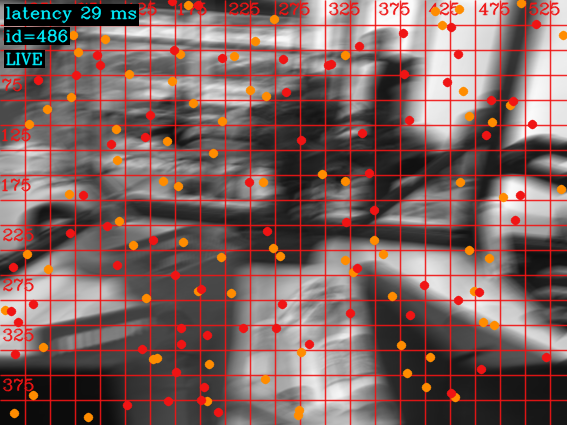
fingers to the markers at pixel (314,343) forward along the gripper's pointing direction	10 inches.
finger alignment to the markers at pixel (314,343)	2 inches to the right, 9 inches down.
